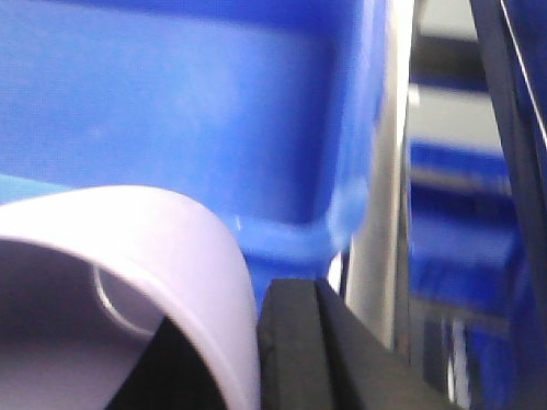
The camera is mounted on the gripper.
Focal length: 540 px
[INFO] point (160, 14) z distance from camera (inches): 21
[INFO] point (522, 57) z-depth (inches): 19
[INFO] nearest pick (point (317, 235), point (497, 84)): point (317, 235)
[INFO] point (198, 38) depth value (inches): 20
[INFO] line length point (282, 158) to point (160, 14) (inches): 8
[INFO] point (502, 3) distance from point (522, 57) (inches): 3
